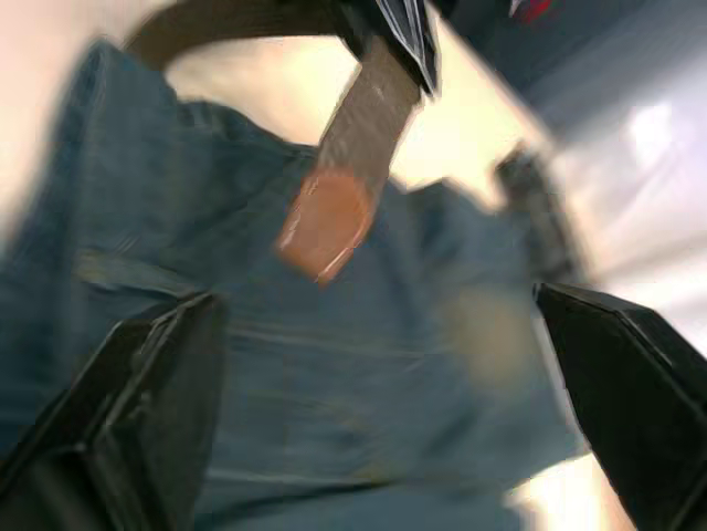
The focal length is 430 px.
Does point 78,60 fall at a range of less than 10 cm from the camera? Return a boolean. -> false
Which has more distance from the camera: point 173,157 or point 61,204? -> point 173,157
Of point 83,125 and point 167,97, which has the smaller depth? -> point 83,125
